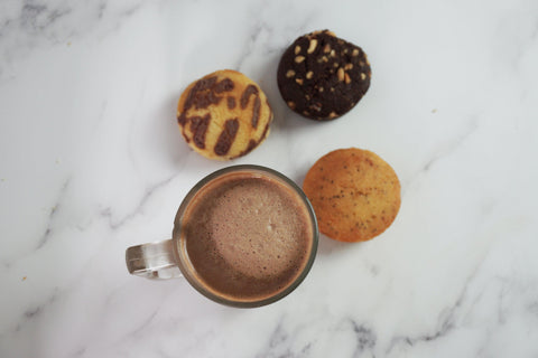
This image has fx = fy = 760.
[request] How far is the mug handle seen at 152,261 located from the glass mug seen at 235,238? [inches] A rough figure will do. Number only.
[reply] 2
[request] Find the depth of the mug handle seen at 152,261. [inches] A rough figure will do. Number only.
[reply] 18
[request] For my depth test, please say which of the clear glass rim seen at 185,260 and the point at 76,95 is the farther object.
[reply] point at 76,95
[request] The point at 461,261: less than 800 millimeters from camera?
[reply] yes
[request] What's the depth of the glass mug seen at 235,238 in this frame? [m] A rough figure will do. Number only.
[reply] 0.45
